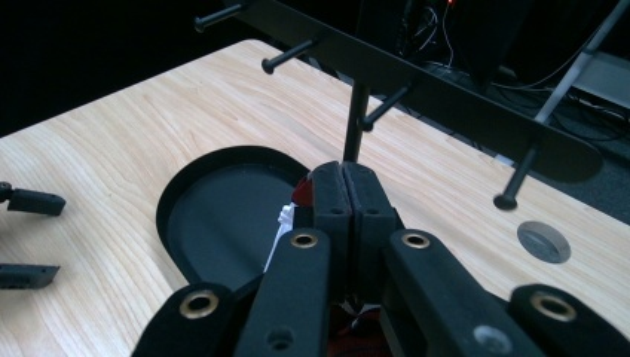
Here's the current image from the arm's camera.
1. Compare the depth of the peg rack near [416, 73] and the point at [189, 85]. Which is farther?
The point at [189, 85]
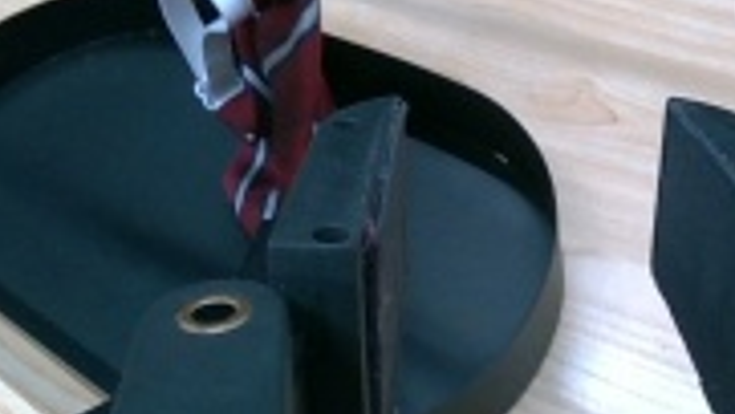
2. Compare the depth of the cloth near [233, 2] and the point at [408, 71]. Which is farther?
The point at [408, 71]
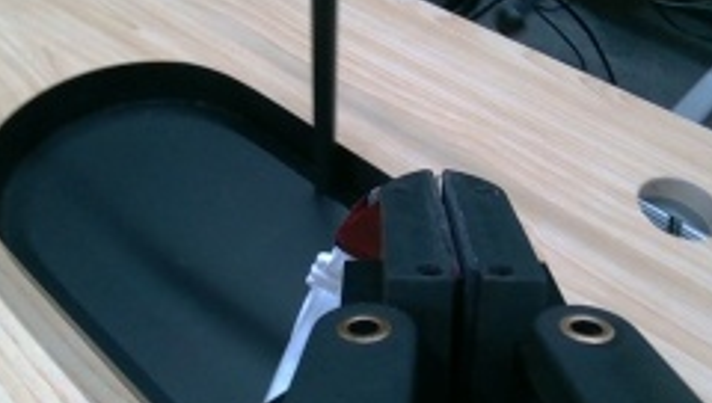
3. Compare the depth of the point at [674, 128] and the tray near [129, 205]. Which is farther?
The point at [674, 128]
